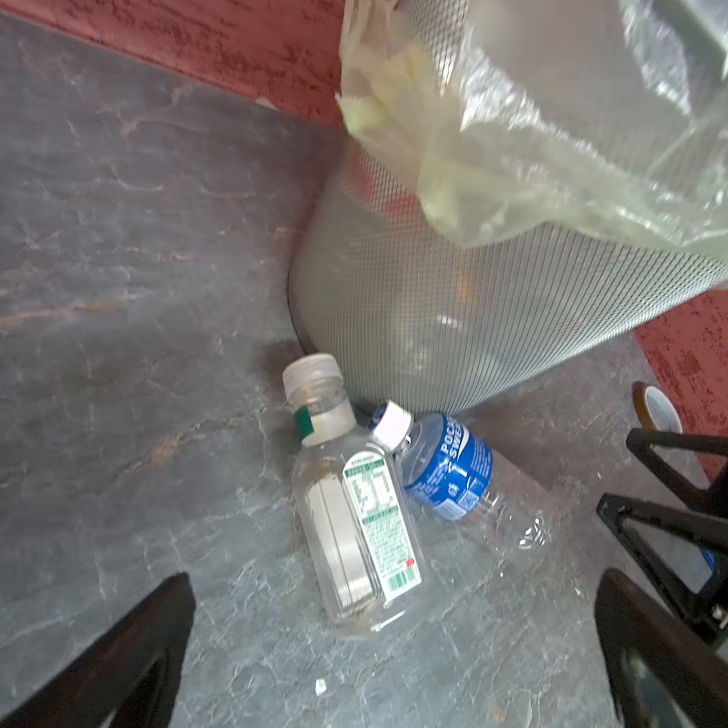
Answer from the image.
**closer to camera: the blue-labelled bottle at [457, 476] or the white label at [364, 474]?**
the white label

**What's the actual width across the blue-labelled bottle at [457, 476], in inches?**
2.3 in

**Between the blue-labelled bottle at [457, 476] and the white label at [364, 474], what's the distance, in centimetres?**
7.5 cm

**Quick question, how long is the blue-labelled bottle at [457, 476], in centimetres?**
16.3 cm

